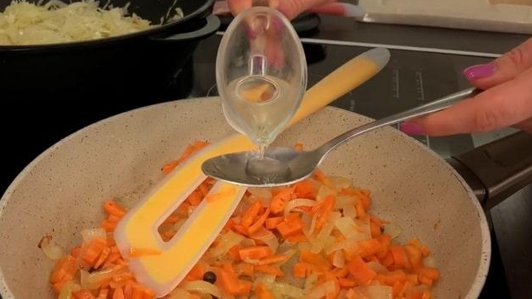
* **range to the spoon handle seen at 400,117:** 48 centimetres.
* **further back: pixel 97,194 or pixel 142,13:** Pixel 142,13.
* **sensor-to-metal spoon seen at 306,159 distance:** 51 centimetres.
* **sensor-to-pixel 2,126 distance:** 60 centimetres.
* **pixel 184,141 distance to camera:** 56 centimetres.
